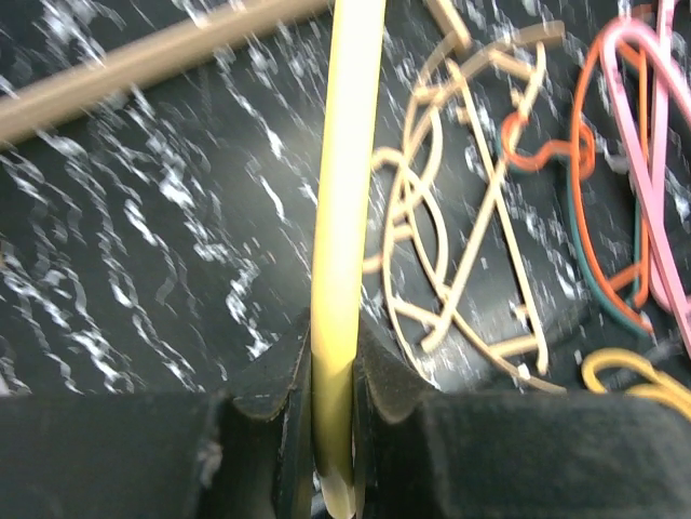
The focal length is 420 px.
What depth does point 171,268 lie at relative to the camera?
466 mm

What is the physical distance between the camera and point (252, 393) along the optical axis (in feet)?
0.25

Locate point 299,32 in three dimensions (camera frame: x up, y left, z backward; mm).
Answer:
(279, 46, -513)

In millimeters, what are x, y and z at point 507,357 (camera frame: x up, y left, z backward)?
(-105, -188, -466)

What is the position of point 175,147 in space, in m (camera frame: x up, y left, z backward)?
(0.132, 0.187, -0.487)

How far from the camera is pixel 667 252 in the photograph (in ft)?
1.53

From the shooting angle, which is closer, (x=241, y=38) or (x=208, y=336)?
(x=208, y=336)

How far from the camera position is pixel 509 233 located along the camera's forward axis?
0.48 metres

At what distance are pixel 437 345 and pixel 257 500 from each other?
42.9 cm

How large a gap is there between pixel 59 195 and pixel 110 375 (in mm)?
211

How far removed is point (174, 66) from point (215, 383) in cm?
36.8

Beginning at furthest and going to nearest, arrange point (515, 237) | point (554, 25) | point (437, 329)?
point (554, 25)
point (515, 237)
point (437, 329)

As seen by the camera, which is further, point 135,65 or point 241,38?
point 241,38

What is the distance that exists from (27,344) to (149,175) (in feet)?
0.73

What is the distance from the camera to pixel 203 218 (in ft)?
1.56

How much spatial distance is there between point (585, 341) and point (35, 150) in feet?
2.17

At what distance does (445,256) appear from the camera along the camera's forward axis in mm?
471

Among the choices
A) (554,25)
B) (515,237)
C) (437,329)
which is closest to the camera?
(437,329)

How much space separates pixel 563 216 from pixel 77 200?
1.828 ft

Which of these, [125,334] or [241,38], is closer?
[125,334]

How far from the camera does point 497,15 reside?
1.726ft

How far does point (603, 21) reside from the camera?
1.740ft

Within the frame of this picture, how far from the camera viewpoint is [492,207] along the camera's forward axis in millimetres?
488
